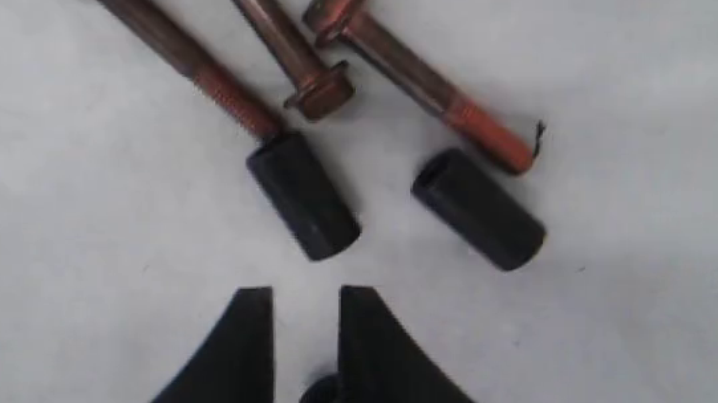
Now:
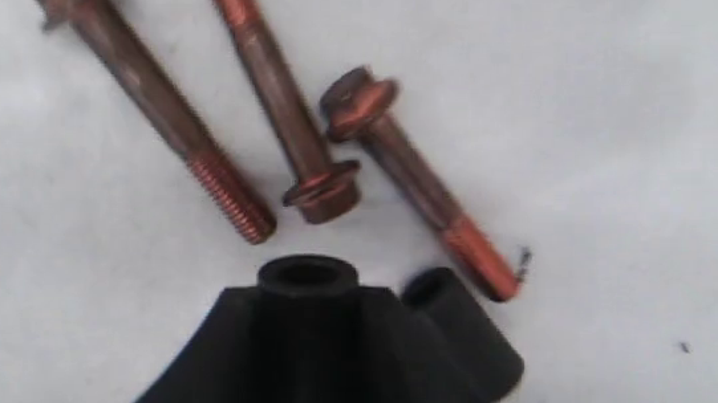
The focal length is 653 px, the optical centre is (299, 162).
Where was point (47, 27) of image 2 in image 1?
out of view
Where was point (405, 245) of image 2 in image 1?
[416, 133]
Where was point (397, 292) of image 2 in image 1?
[413, 178]
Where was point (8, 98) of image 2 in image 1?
[46, 54]
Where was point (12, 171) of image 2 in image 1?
[62, 114]
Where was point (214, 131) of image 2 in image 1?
[218, 55]
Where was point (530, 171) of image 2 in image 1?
[531, 45]
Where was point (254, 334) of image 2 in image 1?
on the gripper
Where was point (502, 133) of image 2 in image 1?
[495, 12]
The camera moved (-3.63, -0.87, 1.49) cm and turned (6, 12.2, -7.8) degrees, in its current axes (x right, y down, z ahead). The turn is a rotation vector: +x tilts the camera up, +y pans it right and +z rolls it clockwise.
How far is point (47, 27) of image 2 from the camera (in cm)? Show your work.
Match in image 1: out of view, so can't triangulate
Depth by eye: about 13.8 cm
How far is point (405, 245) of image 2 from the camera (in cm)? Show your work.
Match in image 1: (416, 133)
Lens distortion: small
With the camera's turn undone = (416, 133) rotated by (-6, -12.2, 7.8) degrees = (274, 208)
Shift in x = 274 - 405 = -131 px
Pixels from centre = 274 - 299 = -25 px
Depth = (focal length * move right - pixels from centre * move ahead) / shift = (653 * (-3.63) - (-25) * 1.49) / (-131) = (-2370.39 - (-37.25)) / (-131) = -2333.14 / (-131) = 17.8 cm
